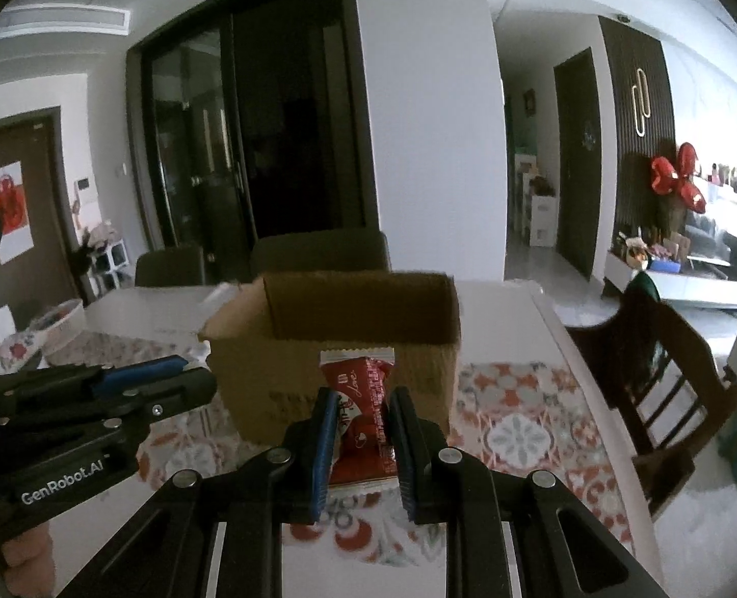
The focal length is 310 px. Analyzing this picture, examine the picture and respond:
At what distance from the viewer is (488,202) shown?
129.3cm

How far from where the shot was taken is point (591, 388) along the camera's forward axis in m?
0.333

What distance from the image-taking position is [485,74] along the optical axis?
40.73 inches

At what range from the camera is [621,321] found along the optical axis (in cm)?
48.2

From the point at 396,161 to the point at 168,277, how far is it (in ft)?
3.348

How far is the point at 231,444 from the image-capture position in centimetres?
31.9

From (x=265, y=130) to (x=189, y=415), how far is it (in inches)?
61.28

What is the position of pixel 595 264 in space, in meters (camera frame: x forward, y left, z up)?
(2.169, -1.941, 0.316)

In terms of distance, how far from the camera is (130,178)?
4.989ft

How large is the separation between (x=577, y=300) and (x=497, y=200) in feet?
4.456

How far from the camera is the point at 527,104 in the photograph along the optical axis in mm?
3178

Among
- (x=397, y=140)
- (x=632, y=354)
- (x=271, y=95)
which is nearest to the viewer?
(x=632, y=354)

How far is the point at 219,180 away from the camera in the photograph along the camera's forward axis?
158.7 cm

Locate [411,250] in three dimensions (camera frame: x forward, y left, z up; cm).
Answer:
(145.7, -20.2, 23.0)

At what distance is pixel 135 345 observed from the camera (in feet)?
1.784

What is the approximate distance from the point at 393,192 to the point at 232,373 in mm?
1233

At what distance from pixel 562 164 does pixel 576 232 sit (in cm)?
79.2

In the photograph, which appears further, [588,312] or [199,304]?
[588,312]

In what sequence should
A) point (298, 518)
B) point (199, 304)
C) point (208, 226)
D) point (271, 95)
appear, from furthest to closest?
point (208, 226) > point (271, 95) > point (199, 304) > point (298, 518)

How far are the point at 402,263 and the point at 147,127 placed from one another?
1859 millimetres

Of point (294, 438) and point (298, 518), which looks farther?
point (294, 438)

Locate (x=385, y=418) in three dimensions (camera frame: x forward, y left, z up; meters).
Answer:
(0.111, -0.006, -0.044)

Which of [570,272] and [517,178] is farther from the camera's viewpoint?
[517,178]
